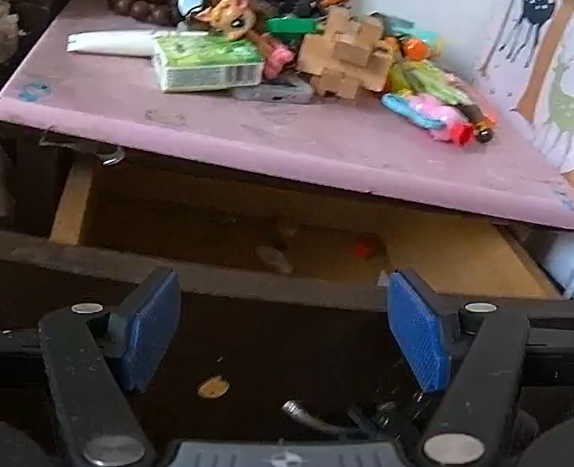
### How far is the surface at [358, 72] from me, looking through this camera?
Options: 68.2cm | 45.1cm
45.1cm

### Depth estimate for the surface at [568, 46], please.
Options: 29.0cm | 49.7cm
49.7cm

### How far off is the surface at [395, 108] from the surface at [301, 109]?
Options: 8.2cm | 4.8cm
8.2cm

### What's the depth to the surface at [177, 145]?
Options: 18.3cm | 34.9cm
34.9cm

